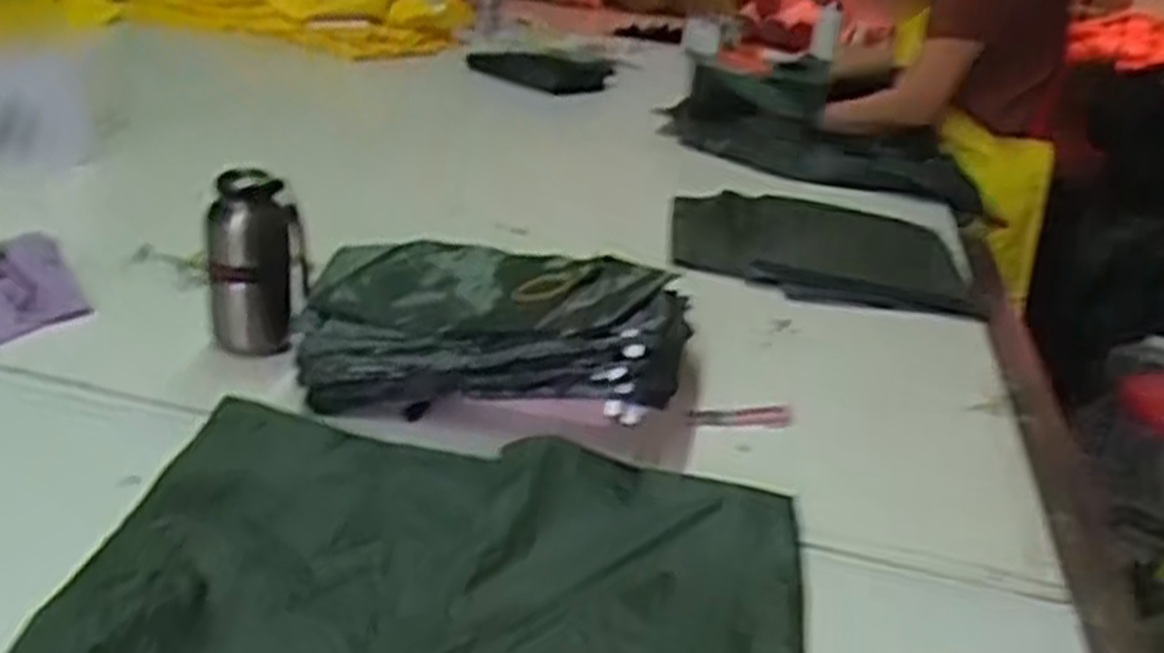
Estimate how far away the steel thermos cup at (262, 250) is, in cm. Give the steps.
Edges: (245, 168), (263, 356)
Actual span ≈ 17.1 cm
Span in pixels = √((263 − 245)² + (356 − 168)²) = 189 px
Focal length ≈ 1060 px
Depth = focal length × actual span / span in pixels = 1060 × 17.1 / 189 = 95.9 cm
